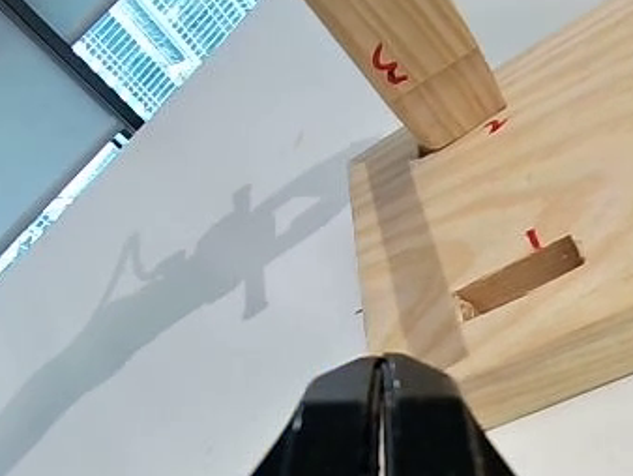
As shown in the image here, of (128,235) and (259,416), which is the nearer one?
(259,416)

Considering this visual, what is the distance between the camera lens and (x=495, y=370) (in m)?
0.14

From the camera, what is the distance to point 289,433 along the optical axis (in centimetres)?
7.4

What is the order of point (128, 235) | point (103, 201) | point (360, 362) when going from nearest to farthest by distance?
point (360, 362)
point (128, 235)
point (103, 201)

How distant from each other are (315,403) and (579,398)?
0.324 ft

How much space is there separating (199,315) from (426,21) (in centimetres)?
18.5

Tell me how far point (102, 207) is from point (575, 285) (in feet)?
1.54

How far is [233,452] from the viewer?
0.722 ft

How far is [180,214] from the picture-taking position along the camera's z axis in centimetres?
41.3

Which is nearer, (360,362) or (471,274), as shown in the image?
(360,362)

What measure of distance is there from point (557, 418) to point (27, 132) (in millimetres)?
1433

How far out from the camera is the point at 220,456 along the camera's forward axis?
0.733 feet

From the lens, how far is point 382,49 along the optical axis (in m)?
0.20

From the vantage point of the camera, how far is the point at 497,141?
204 mm

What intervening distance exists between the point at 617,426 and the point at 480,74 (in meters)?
0.13

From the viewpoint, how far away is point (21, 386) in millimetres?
391

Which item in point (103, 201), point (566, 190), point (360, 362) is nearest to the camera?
point (360, 362)

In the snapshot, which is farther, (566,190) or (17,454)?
(17,454)

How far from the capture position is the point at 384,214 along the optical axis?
0.22m

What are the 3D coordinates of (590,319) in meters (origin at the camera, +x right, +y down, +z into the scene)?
(0.067, 0.019, 0.132)

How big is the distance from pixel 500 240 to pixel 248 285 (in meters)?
0.16

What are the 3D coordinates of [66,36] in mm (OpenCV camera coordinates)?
(-551, -437, 1442)

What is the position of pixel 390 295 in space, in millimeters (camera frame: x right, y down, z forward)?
(24, 19, 186)
